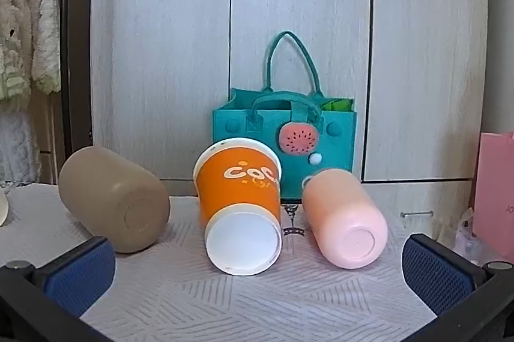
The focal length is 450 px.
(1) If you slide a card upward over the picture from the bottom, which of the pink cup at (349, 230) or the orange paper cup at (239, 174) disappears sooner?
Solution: The pink cup
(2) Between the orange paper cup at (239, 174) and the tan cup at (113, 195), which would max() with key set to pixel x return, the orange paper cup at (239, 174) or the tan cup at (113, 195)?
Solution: The orange paper cup
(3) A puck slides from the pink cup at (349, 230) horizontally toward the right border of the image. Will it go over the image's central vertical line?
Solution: No
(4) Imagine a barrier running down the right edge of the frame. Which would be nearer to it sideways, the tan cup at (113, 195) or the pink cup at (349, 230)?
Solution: The pink cup
